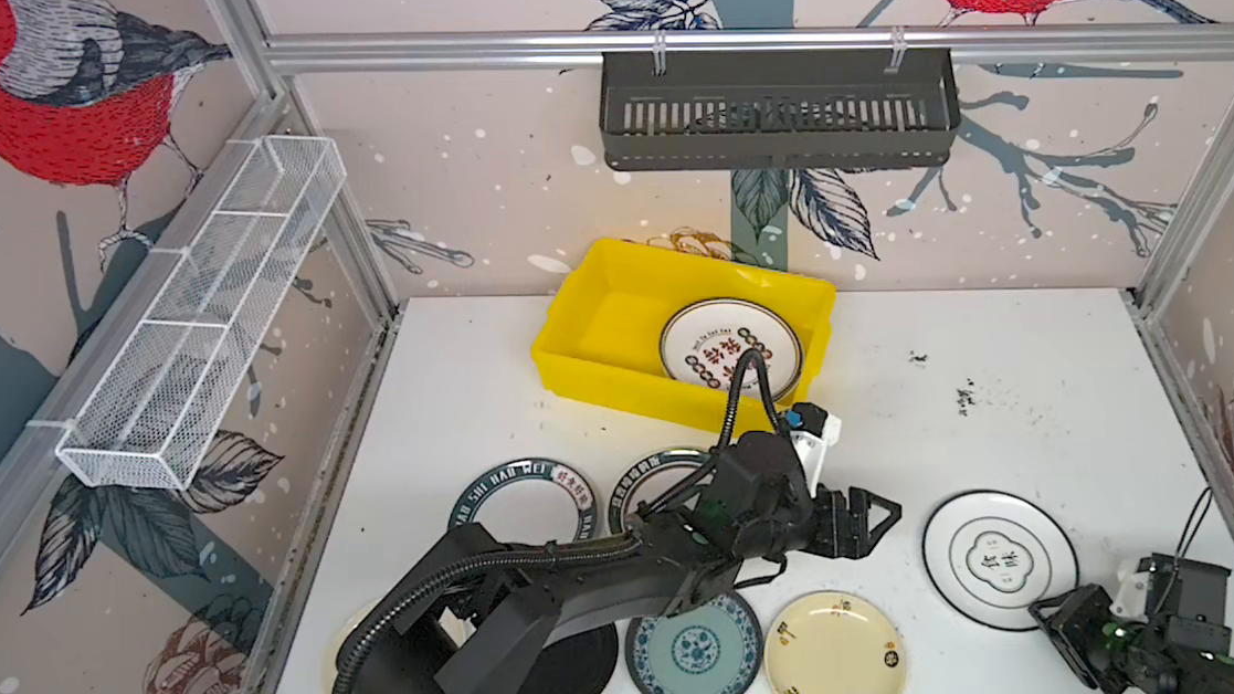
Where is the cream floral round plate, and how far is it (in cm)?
(836, 658), 87.5 cm
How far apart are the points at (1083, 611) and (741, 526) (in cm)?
37.1
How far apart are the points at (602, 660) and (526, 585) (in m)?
0.406
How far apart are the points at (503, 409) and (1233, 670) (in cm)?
88.4
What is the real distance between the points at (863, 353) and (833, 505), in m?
0.457
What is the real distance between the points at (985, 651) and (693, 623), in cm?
32.6
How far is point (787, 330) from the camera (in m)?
1.164
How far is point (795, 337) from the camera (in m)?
1.158
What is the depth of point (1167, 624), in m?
0.697
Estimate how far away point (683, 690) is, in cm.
85.5
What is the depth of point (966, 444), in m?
1.095
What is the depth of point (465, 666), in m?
0.469
